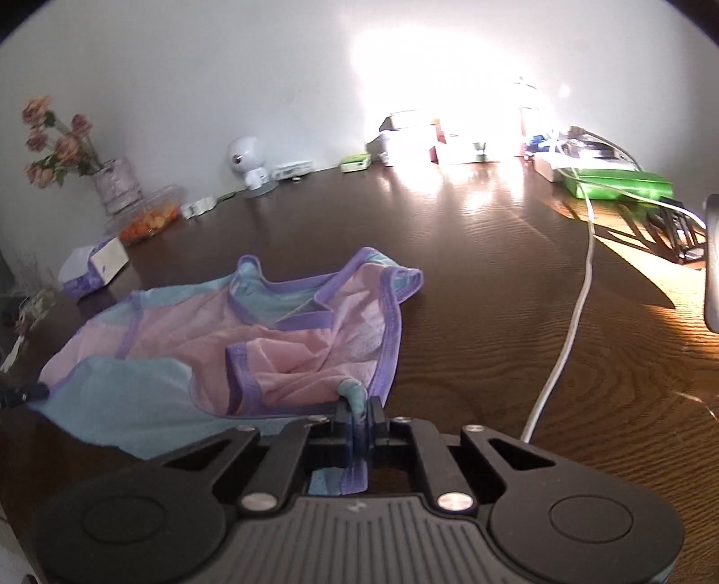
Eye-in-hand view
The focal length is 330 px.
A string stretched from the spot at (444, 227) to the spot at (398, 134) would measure 11.6 in.
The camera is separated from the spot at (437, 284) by 9.7 in.
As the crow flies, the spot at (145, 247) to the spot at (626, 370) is 31.2 in.
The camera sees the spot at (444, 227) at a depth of 12.4 in.
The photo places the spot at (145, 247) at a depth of 23.8 in.
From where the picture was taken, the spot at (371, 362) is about 7.1 in away.
